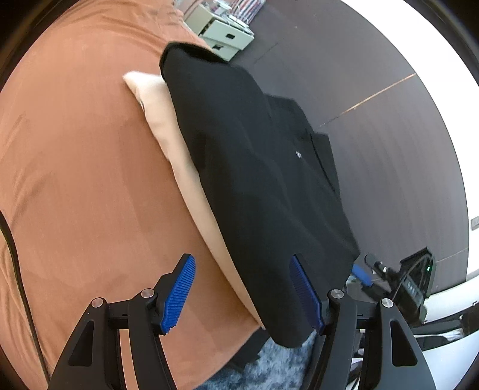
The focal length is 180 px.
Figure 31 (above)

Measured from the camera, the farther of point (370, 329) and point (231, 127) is point (231, 127).
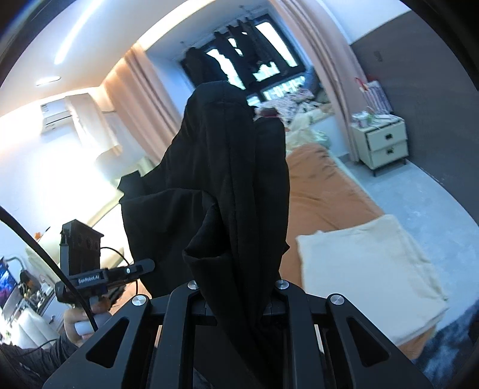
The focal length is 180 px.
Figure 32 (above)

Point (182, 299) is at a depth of 6.7 centimetres.
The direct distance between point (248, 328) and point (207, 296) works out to 2.5 centimetres.
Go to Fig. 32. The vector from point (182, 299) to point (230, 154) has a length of 6.7 centimetres.
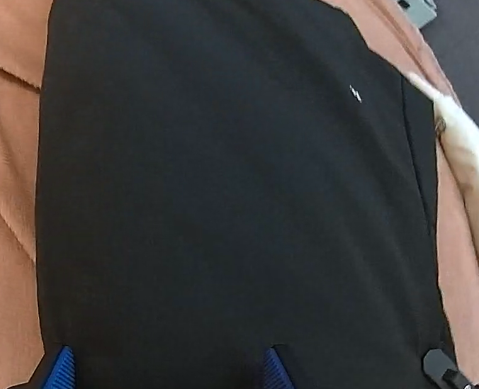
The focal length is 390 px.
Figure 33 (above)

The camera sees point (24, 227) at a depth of 13.0 centimetres.
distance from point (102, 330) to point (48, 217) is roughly 4.2 centimetres
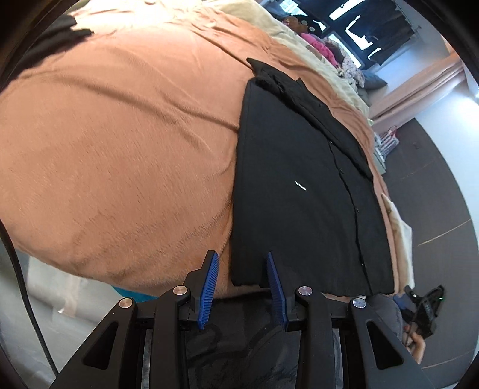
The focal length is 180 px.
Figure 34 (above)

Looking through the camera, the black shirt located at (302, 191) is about 20.9 centimetres away.
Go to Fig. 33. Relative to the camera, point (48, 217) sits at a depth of 11.6 centimetres.
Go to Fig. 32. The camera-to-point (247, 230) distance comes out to 7.6 centimetres.
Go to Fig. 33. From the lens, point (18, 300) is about 12.5 centimetres away.
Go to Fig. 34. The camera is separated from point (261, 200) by 16.5 centimetres.
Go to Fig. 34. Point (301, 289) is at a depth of 7.4 centimetres.
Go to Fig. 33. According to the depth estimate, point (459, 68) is 134.5 centimetres from the camera.
